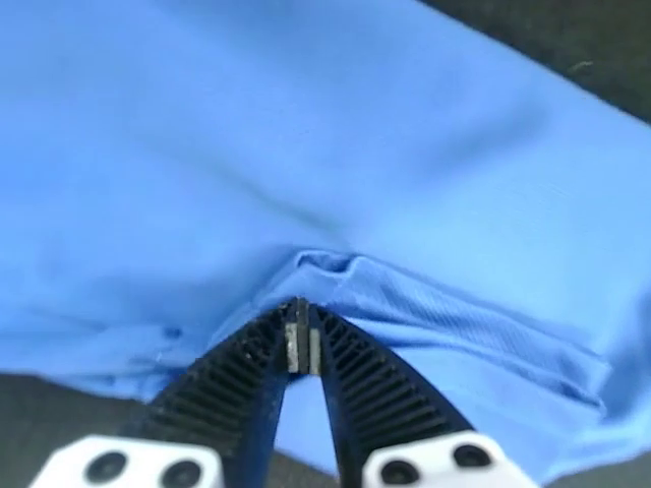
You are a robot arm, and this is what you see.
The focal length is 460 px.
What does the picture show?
A gripper with black ribbed fingers is at a piece of blue fabric that lies on a dark surface.
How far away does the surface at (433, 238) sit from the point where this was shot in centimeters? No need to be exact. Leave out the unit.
14
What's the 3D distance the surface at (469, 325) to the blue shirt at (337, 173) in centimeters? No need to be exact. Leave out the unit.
6
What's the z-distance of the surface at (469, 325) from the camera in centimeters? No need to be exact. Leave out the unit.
14
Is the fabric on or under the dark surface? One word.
On
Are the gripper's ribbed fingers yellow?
No, they're black.
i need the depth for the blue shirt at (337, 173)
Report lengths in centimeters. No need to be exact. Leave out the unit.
13
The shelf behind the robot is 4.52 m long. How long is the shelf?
4.52 m
